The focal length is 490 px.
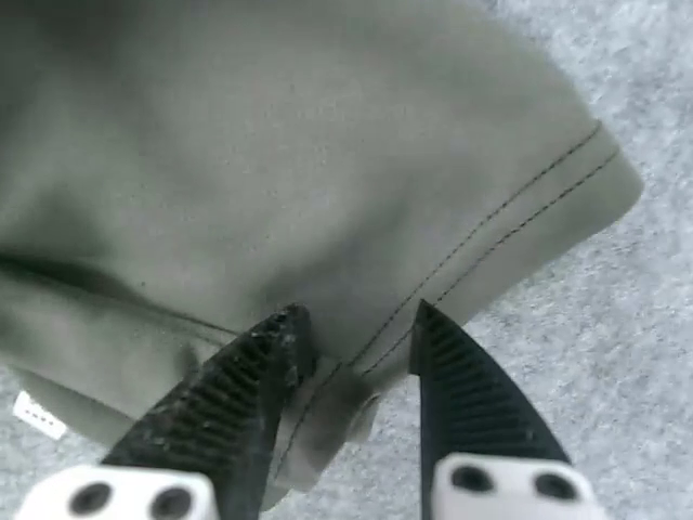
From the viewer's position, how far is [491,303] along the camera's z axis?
15.9cm

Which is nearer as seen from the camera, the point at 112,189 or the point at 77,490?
the point at 77,490

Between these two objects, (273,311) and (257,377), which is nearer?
(257,377)

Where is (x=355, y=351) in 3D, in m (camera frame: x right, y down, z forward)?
(0.005, 0.030, 0.146)

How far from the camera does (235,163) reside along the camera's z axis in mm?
133

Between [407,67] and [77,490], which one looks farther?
[407,67]

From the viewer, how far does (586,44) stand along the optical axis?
13.4 centimetres

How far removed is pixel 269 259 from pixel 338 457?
79mm

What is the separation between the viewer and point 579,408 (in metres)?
0.178

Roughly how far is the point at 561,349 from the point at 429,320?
73 millimetres

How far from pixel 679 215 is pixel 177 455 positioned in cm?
16.0

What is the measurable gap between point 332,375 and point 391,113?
0.076 metres

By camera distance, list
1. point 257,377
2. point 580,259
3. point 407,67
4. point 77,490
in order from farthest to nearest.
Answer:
point 580,259 > point 407,67 > point 257,377 > point 77,490

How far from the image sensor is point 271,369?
0.356ft

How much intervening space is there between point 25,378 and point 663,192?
20.0cm

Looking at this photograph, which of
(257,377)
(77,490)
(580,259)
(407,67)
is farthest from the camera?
(580,259)

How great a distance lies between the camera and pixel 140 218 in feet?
0.441

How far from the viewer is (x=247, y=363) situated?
0.352 feet

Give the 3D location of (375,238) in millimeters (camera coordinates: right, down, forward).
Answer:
(10, -4, 139)

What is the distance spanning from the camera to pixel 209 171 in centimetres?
13.3

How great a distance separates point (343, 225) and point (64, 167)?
74mm

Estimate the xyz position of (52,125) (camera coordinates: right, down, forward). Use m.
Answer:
(-0.073, -0.032, 0.125)

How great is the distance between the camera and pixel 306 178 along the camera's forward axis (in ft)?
0.440
